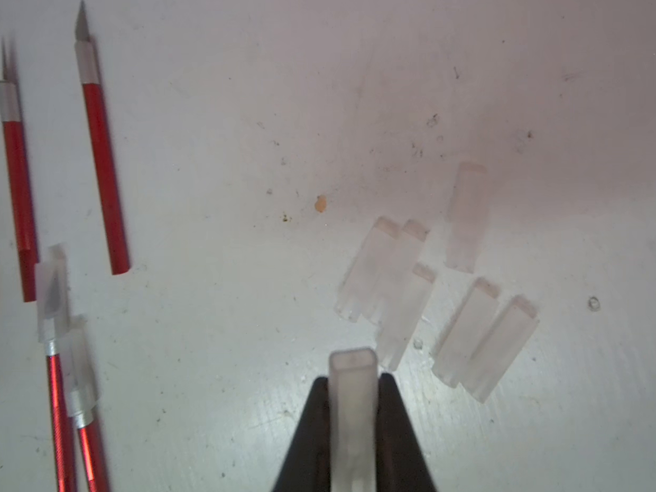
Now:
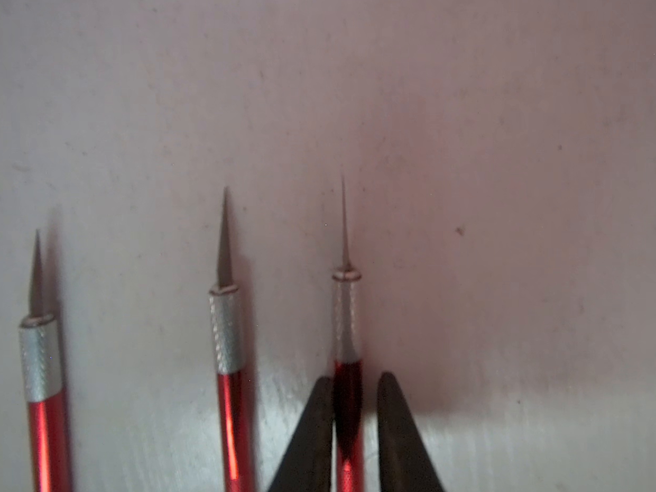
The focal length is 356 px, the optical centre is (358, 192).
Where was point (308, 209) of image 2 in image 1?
out of view
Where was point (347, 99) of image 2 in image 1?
out of view
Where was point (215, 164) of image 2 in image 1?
out of view
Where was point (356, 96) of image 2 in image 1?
out of view
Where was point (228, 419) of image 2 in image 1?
[93, 114]
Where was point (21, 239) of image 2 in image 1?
[0, 48]
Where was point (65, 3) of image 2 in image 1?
out of view
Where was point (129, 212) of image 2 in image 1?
[45, 21]
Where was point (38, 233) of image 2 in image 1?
[7, 42]
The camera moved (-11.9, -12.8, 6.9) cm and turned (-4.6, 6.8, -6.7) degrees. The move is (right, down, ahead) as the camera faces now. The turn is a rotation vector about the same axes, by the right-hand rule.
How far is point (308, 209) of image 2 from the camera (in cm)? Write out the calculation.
Same point in image 1: out of view, so can't triangulate
Depth ≈ 9.3 cm
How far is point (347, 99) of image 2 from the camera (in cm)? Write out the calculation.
Same point in image 1: out of view, so can't triangulate
Depth ≈ 9.0 cm
